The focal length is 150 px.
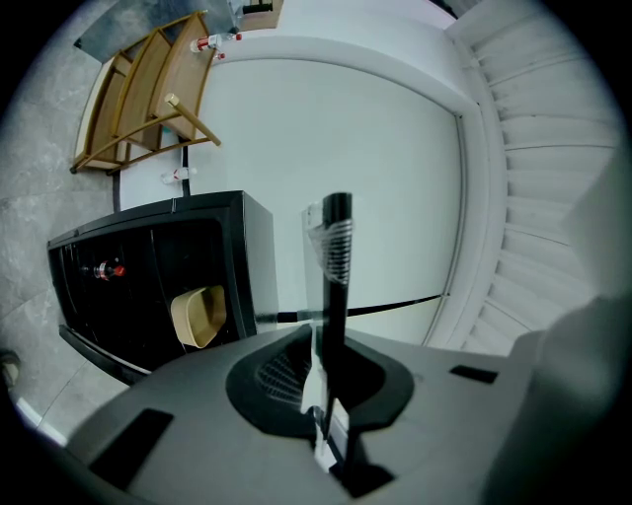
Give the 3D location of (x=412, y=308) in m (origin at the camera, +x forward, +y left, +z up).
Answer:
(1.188, -0.896, -0.511)

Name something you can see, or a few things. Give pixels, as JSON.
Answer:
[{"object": "fridge", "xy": [148, 287]}]

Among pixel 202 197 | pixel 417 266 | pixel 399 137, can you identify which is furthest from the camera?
pixel 417 266

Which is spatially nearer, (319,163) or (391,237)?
(319,163)

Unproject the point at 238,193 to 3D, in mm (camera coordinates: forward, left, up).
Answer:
(185, 106, 82)

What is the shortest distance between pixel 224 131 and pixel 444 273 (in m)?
2.048

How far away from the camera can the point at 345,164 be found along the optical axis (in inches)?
31.13

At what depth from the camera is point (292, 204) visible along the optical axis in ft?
2.673

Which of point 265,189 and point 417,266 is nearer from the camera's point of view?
point 265,189

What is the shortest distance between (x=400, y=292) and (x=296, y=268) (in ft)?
2.867

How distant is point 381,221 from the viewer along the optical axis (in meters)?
0.922

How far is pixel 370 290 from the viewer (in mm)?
1059

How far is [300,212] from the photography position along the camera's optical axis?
0.834 meters

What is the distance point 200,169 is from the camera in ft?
2.196

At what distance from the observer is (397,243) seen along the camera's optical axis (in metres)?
0.985

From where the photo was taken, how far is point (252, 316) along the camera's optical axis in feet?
0.705

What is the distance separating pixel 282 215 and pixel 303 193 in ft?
0.560

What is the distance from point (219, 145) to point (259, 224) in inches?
24.63
